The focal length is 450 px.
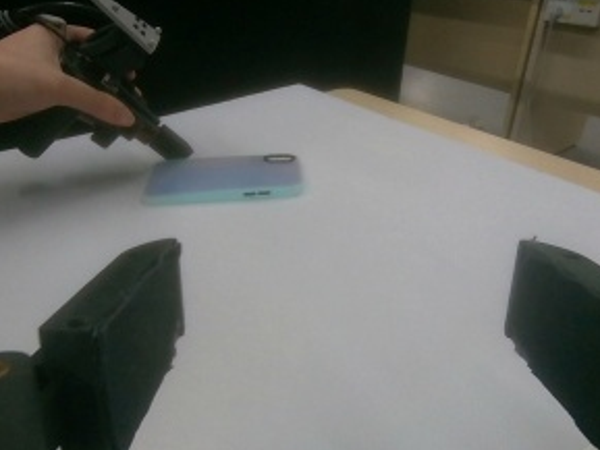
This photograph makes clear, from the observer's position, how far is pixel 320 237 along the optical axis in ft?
1.164

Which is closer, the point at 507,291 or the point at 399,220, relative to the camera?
the point at 507,291

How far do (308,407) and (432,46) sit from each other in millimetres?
1937

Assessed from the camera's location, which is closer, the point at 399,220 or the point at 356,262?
the point at 356,262

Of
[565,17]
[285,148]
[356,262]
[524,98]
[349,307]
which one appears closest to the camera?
[349,307]

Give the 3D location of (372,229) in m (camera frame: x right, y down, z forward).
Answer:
(0.058, 0.003, 0.362)

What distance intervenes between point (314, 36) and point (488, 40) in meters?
0.731

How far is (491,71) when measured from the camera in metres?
1.721

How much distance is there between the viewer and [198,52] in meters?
1.175

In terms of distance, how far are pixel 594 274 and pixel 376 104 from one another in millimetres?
619

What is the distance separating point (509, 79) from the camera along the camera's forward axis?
1.674m

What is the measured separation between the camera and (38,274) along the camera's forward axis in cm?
32.4

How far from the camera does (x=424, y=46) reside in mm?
1922

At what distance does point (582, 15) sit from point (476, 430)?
162.4 cm

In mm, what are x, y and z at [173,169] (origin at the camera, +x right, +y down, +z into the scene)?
(-128, -56, 458)

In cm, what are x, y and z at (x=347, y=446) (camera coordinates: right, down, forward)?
(2.2, 10.4, 20.7)

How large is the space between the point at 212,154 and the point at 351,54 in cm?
118.4

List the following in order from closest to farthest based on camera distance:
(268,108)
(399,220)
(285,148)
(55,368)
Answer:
(55,368) < (399,220) < (285,148) < (268,108)

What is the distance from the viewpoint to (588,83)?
1475 millimetres

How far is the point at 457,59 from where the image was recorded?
1819mm

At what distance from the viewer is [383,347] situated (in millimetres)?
258

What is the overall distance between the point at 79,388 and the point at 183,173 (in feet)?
1.317

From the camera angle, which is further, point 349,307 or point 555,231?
point 555,231
